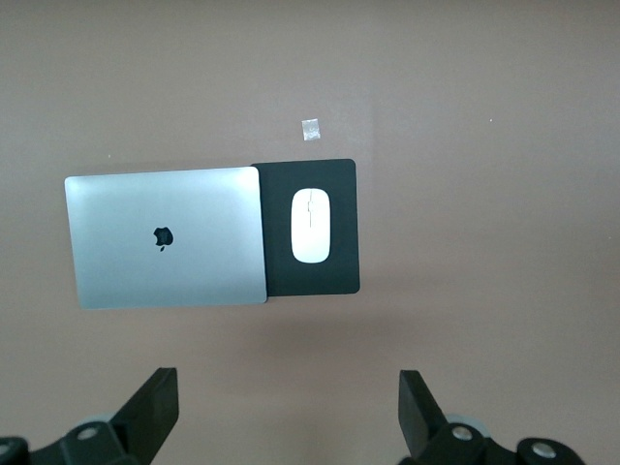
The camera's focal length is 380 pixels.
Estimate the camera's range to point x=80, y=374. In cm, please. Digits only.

61.9

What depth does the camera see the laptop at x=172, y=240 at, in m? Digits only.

0.572

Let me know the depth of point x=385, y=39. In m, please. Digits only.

0.539

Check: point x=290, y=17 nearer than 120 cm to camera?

yep

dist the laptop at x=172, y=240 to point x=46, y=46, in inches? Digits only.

13.7

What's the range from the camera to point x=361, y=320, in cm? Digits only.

58.9

